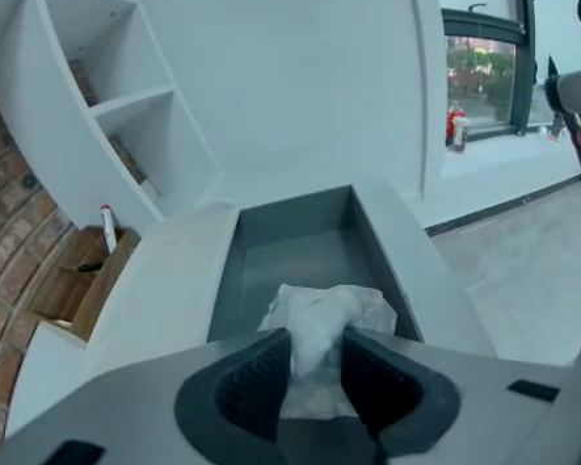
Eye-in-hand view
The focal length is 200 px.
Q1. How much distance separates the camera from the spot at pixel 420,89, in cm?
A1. about 51.7 centimeters

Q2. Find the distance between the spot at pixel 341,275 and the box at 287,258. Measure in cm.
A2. about 6.2 centimeters

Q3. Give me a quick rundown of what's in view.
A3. A gripper with dark fingertips is at the bottom, holding or closing on a crumpled whitish piece of cloth or plastic over a grey open bin on a white surface. To the left are white shelves, a brick wall and a wooden box with a marker standing up in it. A dark-framed window with plants outside is at the upper right.

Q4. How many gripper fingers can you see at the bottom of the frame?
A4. Two fingers

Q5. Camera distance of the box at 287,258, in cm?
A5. about 21.3 centimeters

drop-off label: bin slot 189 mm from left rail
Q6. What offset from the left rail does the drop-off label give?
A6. The label gives 189 mm from the left rail.

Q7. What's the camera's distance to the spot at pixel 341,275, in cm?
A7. about 18.2 centimeters

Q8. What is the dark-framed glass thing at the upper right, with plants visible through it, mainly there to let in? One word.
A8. Light

